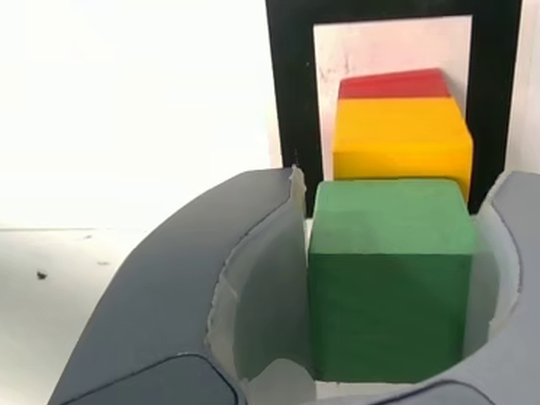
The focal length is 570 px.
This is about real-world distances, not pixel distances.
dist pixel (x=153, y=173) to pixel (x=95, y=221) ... 4.4 centimetres
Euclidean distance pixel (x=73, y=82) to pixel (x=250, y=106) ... 7.9 centimetres
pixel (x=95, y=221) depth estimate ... 28.8 centimetres
